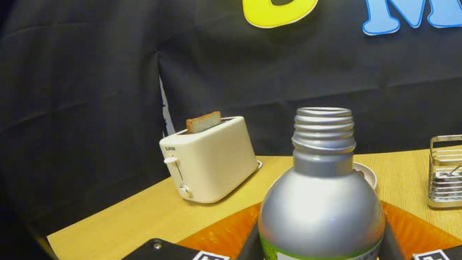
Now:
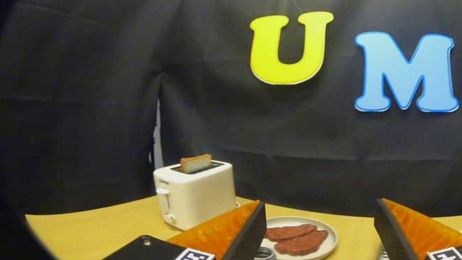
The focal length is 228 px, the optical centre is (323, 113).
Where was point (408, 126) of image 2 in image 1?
[424, 45]
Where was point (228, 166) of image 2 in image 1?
[239, 119]
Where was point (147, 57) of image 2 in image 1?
[139, 40]
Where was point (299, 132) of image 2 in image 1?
[311, 71]
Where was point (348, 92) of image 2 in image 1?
[353, 19]
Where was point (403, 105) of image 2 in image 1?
[414, 23]
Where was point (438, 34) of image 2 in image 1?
out of view
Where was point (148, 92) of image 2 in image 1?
[147, 73]
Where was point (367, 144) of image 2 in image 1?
[386, 70]
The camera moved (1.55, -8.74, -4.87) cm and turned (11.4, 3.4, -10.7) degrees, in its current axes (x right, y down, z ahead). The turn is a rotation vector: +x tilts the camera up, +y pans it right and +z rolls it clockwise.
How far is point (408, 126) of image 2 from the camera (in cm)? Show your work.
Same point in image 1: (424, 45)
Lens distortion: too large to triangulate
Depth ≈ 64.7 cm
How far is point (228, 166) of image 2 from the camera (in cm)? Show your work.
Same point in image 1: (239, 119)
Lens distortion: too large to triangulate
Depth ≈ 54.3 cm
